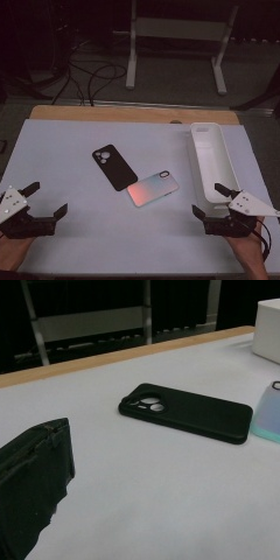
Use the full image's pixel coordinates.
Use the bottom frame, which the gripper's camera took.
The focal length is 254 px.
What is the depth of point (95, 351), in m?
2.05
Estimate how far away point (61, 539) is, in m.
0.19
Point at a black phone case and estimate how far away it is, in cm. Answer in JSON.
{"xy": [187, 411], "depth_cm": 31.9}
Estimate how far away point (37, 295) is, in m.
1.59
